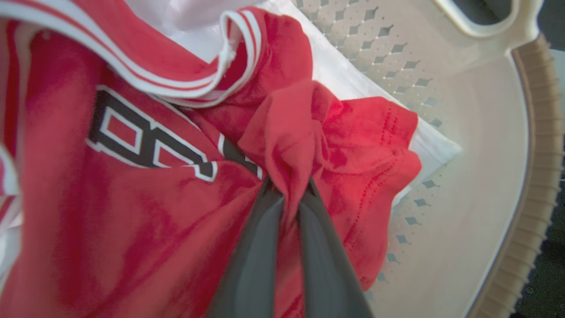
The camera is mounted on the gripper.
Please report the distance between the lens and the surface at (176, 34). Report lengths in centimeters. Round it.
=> 14 cm from the camera.
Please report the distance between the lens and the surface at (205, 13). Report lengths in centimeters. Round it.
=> 14 cm from the camera.
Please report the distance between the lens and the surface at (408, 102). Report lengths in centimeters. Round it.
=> 14 cm from the camera.
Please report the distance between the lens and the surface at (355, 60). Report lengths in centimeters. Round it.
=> 15 cm from the camera.
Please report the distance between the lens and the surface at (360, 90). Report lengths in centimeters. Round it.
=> 15 cm from the camera.
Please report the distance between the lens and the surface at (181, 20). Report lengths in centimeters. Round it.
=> 13 cm from the camera.
